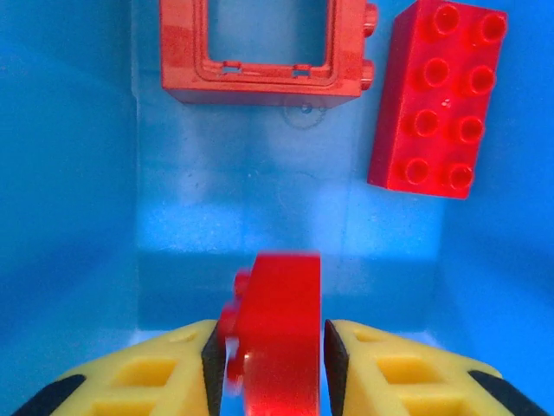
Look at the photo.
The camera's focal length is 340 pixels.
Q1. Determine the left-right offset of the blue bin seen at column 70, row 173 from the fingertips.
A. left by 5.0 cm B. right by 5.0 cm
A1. A

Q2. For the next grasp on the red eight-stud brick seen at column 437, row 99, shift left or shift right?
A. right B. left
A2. A

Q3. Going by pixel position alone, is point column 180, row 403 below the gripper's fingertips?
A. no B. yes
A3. B

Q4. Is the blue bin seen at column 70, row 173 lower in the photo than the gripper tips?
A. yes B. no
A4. B

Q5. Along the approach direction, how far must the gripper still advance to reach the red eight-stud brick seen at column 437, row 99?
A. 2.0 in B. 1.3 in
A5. A

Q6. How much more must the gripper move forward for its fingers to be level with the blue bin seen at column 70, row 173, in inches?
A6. 0.4 in.

